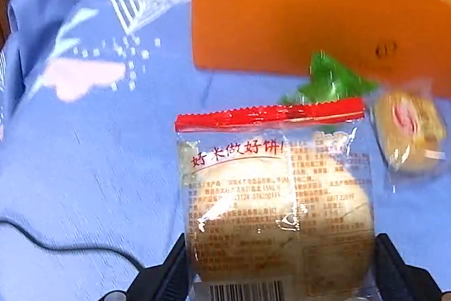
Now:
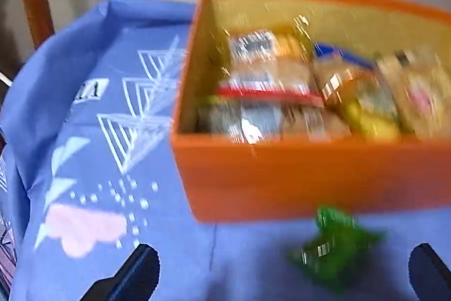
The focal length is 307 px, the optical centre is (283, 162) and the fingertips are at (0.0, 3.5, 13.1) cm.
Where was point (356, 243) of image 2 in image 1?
[350, 88]
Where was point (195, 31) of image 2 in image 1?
out of view
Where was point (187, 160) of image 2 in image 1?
out of view
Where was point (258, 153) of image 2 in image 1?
out of view
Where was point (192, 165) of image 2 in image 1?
out of view
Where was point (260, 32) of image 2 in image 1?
out of view
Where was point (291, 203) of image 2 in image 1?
[289, 53]
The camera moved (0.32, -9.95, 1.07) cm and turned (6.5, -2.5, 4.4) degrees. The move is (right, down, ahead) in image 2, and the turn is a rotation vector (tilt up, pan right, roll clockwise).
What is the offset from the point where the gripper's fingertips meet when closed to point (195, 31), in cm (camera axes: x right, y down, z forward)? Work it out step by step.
In image 1: out of view, so can't triangulate
Estimated depth ≈ 22.2 cm
Right of the camera ≈ -7.0 cm
Down from the camera ≈ -10.4 cm
From the fingertips = (right, down, depth) − fingertips = (-7.0, -10.4, 22.2) − (0.0, 3.5, 13.1) = (-7.0, -13.9, 9.1) cm
Between the fingers? no
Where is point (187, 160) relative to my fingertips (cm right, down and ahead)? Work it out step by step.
In image 1: out of view, so can't triangulate
Estimated depth ≈ 17.1 cm
Right of the camera ≈ -5.5 cm
Down from the camera ≈ -0.1 cm
From the fingertips = (right, down, depth) − fingertips = (-5.5, -0.1, 17.1) − (0.0, 3.5, 13.1) = (-5.5, -3.6, 4.0) cm
Between the fingers? no
